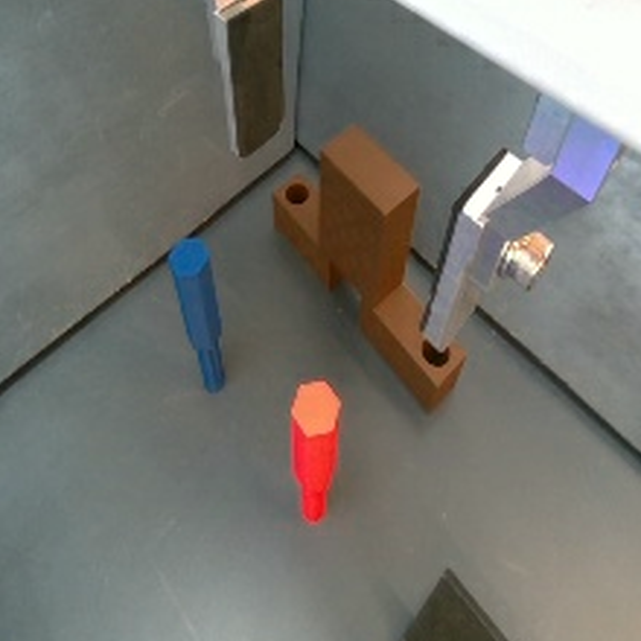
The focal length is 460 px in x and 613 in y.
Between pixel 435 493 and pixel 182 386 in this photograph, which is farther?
pixel 182 386

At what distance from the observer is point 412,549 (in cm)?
28.2

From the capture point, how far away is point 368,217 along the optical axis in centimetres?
28.1

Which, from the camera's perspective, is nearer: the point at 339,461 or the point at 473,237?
the point at 473,237

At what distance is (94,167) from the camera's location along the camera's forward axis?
34.0 cm

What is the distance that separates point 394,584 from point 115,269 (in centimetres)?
26.4

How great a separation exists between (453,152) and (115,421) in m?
0.30

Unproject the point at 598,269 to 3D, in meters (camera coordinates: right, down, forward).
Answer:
(0.192, -0.026, 0.315)

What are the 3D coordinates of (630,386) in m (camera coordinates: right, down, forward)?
(0.207, 0.033, 0.306)

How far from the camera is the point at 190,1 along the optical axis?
37.2cm

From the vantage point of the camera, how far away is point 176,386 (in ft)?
1.08

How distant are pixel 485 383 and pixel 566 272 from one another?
82 millimetres

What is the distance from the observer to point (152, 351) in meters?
0.34

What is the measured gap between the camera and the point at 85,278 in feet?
1.12

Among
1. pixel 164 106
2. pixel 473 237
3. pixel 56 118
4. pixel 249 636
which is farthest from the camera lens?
pixel 164 106

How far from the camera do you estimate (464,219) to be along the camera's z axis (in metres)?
0.11

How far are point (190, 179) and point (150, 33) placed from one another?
0.09 meters

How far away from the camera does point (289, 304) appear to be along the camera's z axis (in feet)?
1.19

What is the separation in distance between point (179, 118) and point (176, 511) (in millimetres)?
234

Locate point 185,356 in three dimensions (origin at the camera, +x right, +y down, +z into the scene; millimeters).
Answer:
(-101, 20, 339)

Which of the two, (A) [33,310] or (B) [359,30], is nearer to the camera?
(A) [33,310]

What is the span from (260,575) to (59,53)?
1.004ft

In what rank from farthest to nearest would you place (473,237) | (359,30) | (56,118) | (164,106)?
(359,30) > (164,106) > (56,118) > (473,237)
